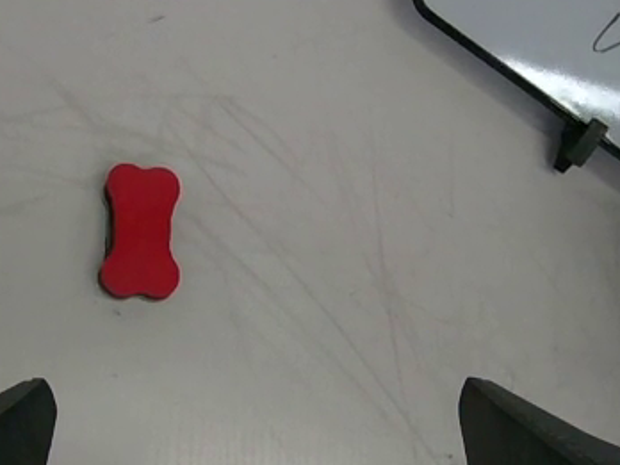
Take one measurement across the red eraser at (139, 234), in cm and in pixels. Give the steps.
True size ≈ 6.9 cm
Opposite edges: (139, 168), (139, 294)
Apparent size = 294 - 168 = 126 px
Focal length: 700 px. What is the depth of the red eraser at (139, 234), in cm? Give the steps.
Depth = focal length × true size / apparent size = 700 × 6.9 / 126 = 38.3 cm
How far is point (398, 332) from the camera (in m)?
0.418
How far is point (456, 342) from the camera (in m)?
0.428
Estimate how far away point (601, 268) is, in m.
0.470
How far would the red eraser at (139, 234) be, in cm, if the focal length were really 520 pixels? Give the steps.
Depth = focal length × true size / apparent size = 520 × 6.9 / 126 = 28.5 cm
